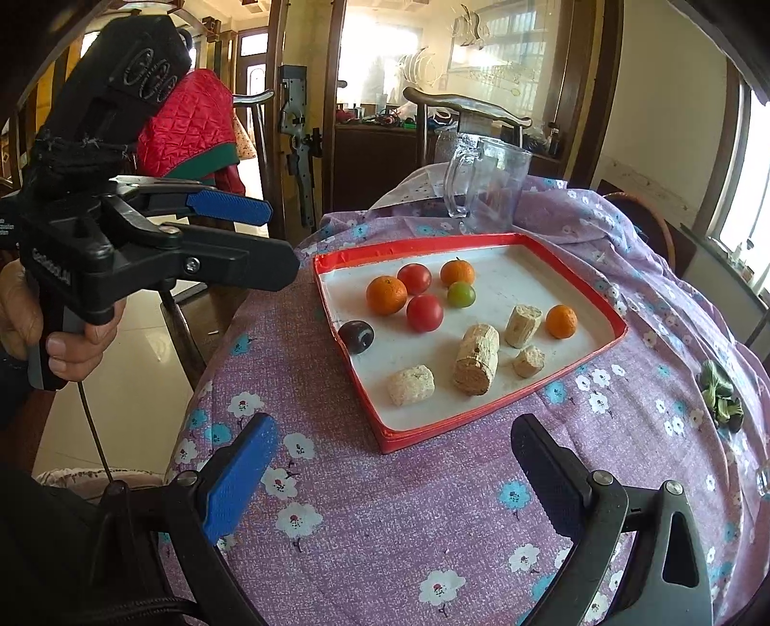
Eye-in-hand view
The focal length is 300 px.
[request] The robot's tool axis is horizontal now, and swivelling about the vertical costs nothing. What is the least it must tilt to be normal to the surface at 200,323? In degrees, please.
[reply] 90
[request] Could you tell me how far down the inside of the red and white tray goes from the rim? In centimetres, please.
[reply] 2.9
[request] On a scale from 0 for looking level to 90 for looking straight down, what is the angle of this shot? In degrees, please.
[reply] 41
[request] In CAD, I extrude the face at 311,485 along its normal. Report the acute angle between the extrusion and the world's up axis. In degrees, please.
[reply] 0
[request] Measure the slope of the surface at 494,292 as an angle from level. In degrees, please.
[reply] 2
